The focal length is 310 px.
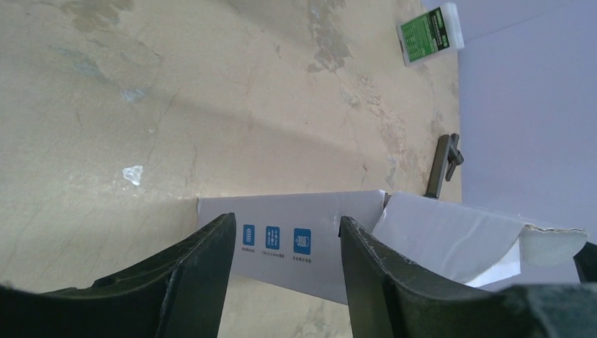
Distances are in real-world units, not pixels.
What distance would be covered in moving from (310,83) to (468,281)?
35.0cm

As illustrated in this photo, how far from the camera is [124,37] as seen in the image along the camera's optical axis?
0.270 m

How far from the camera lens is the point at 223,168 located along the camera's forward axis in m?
0.325

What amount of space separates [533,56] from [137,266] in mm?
983

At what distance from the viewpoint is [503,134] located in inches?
30.69

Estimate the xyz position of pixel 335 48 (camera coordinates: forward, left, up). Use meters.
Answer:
(0.477, -0.057, 0.186)

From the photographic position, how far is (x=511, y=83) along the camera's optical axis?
78.8 cm

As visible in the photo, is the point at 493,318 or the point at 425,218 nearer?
the point at 493,318

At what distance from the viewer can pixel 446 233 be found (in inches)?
5.51

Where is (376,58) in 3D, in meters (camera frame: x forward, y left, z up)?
(0.559, -0.141, 0.202)

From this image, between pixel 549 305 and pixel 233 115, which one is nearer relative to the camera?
pixel 549 305

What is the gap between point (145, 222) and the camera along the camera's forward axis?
0.268 m

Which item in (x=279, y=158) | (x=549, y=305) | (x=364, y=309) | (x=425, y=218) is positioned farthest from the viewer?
(x=279, y=158)

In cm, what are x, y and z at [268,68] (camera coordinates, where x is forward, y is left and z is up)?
(38.0, 3.7, 12.3)

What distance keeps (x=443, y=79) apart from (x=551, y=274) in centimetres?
50.3

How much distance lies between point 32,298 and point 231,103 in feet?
1.034

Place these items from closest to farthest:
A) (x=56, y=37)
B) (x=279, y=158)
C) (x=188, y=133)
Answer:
(x=56, y=37), (x=188, y=133), (x=279, y=158)

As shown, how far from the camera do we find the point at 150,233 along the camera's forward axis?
0.885 feet

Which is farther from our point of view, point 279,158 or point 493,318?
point 279,158

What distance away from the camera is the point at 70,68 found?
0.242 metres

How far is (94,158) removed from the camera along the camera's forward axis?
0.247 metres

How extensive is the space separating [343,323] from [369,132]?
29.8 centimetres

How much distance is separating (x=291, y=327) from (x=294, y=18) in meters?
0.398
